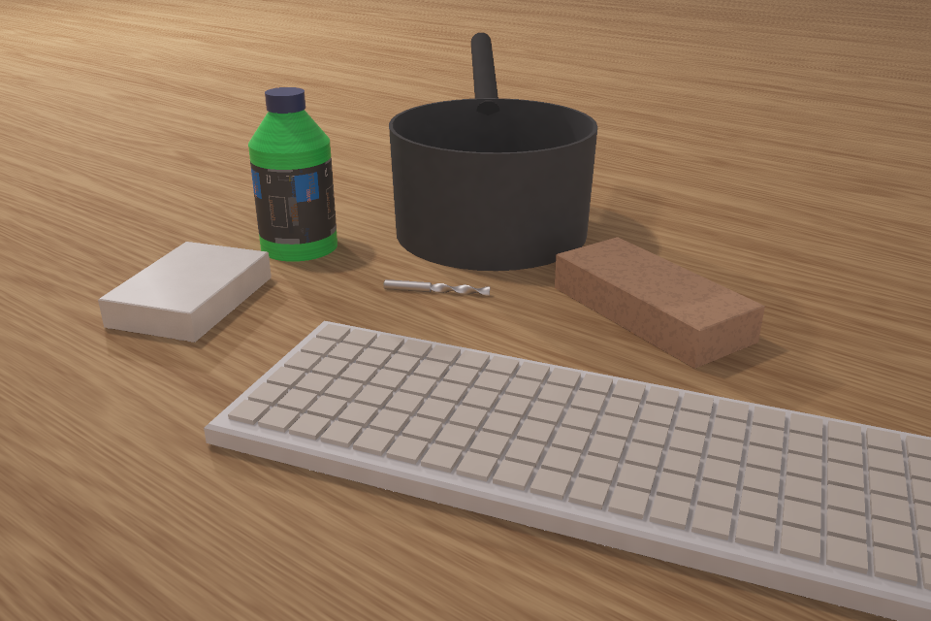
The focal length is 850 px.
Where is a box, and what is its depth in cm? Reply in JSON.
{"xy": [659, 301], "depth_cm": 55.7}
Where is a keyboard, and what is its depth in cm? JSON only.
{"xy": [607, 462], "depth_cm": 42.4}
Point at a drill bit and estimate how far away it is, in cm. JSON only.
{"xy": [433, 287], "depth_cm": 62.9}
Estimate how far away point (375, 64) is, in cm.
136.9
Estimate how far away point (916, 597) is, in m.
0.350
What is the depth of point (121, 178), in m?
0.866
